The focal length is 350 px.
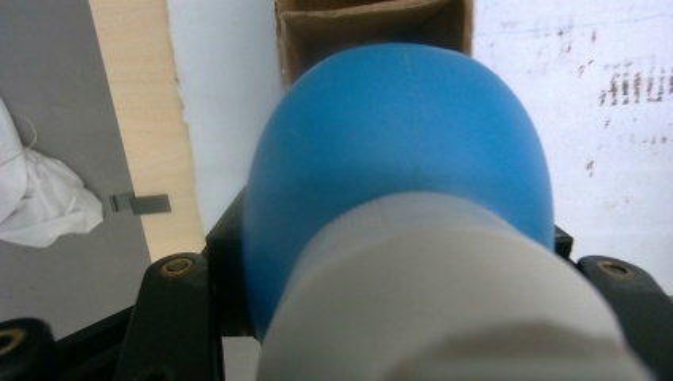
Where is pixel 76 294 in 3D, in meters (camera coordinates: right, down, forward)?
(-0.876, 0.349, 1.151)

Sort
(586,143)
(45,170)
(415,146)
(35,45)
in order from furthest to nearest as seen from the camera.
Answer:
1. (45,170)
2. (35,45)
3. (586,143)
4. (415,146)

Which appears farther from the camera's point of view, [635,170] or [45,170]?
[45,170]

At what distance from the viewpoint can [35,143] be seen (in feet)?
3.361

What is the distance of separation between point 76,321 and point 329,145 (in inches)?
58.70

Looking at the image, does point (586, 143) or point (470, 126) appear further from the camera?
point (586, 143)

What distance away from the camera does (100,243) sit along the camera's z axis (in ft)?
3.615

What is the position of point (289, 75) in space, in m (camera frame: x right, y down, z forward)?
(-0.025, -0.061, 0.183)

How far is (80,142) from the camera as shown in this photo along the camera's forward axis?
3.349ft

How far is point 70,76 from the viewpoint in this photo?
38.37 inches

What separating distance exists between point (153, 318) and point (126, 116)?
37.3 centimetres

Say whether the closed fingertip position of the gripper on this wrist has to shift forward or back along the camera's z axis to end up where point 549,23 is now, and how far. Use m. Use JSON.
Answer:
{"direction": "forward", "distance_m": 0.207}

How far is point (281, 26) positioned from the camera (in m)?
0.174

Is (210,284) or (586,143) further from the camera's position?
(586,143)

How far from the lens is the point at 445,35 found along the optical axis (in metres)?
0.200

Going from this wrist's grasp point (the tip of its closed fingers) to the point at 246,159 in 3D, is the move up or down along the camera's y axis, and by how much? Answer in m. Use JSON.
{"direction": "up", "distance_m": 0.041}

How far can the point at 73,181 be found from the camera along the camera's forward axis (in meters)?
1.048

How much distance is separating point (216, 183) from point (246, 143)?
0.057 m

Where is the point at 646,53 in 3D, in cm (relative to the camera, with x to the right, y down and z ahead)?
(29.6, -13.1, 32.7)

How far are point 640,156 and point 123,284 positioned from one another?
133.6cm

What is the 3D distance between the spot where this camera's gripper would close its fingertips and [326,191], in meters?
0.041

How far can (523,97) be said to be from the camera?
338 mm

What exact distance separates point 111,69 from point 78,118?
83.7 centimetres

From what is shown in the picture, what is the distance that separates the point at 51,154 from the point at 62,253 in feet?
1.065

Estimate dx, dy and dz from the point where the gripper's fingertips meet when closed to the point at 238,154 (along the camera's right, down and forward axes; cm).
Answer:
(-11.4, -4.6, 25.3)

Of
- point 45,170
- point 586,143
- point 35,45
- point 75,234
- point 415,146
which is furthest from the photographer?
point 75,234

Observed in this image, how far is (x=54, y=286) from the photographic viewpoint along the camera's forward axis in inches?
45.11
